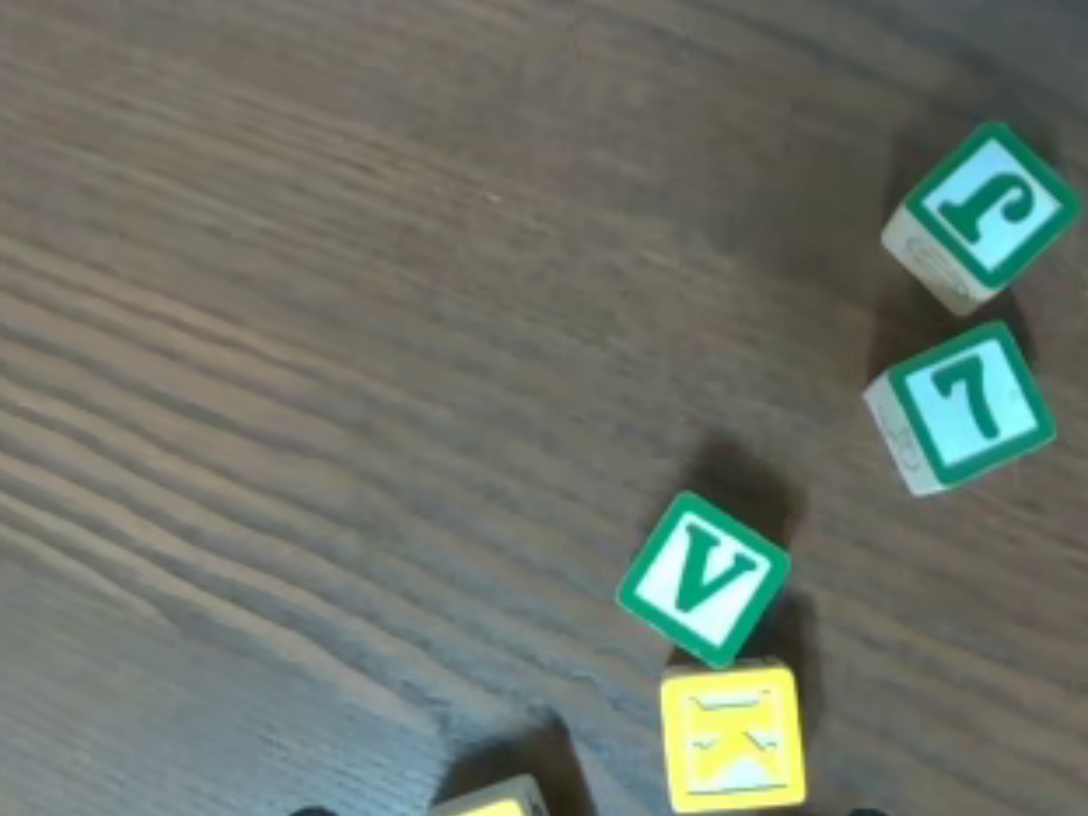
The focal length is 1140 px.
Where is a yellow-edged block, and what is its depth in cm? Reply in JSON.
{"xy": [725, 705], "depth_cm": 25.5}
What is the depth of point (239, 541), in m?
0.299
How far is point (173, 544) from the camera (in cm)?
30.0
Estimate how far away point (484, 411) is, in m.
0.296
